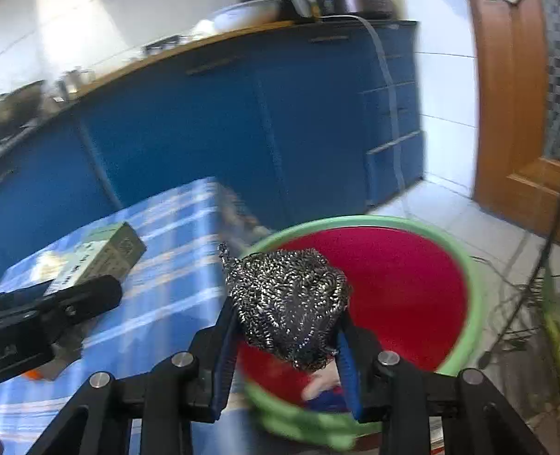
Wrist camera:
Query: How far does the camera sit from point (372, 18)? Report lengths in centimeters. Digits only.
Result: 82.5
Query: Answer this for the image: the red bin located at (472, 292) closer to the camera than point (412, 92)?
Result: yes
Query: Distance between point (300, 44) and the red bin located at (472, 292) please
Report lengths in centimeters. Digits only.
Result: 80.7
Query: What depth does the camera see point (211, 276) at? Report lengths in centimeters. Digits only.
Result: 26.6
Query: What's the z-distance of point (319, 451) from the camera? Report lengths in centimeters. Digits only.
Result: 22.9
